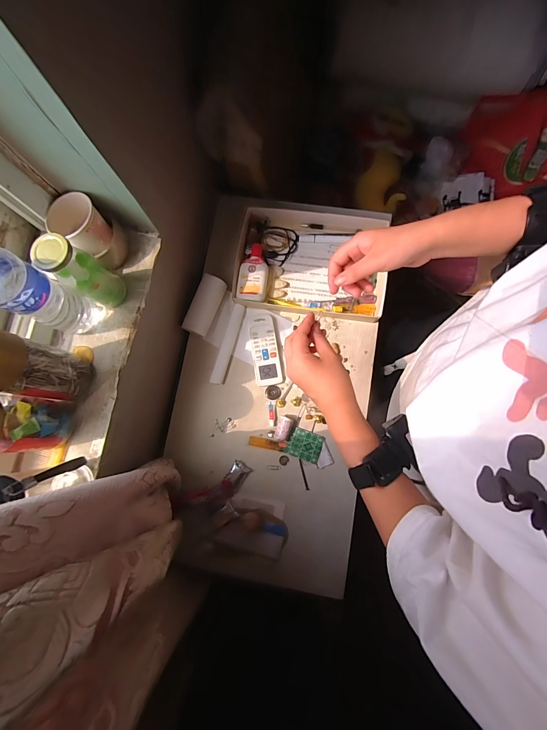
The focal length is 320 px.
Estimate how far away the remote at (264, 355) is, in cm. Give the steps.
Endpoints: (259, 315), (271, 385)
Actual span ≈ 15.0 cm
Span in pixels = √((271 − 259)² + (385 − 315)²) = 71 px
Distance from the camera = focal length × actual span / span in pixels = 320 × 15.0 / 71 = 67.6 cm
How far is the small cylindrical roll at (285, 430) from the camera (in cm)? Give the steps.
Endpoints: (288, 416), (280, 441)
Actual span ≈ 5.4 cm
Span in pixels = √((288 − 280)² + (441 − 416)²) = 26 px
Distance from the camera = focal length × actual span / span in pixels = 320 × 5.4 / 26 = 66.5 cm
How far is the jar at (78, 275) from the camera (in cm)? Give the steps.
Endpoints: (32, 243), (125, 298)
Actual span ≈ 15.1 cm
Span in pixels = √((125 − 32)² + (298 − 243)²) = 108 px
Distance from the camera = focal length × actual span / span in pixels = 320 × 15.1 / 108 = 44.7 cm
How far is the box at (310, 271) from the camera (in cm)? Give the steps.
Endpoints: (236, 275), (386, 275)
Actual span ≈ 32.2 cm
Span in pixels = 386 − 236 = 150 px
Distance from the camera = focal length × actual span / span in pixels = 320 × 32.2 / 150 = 68.7 cm
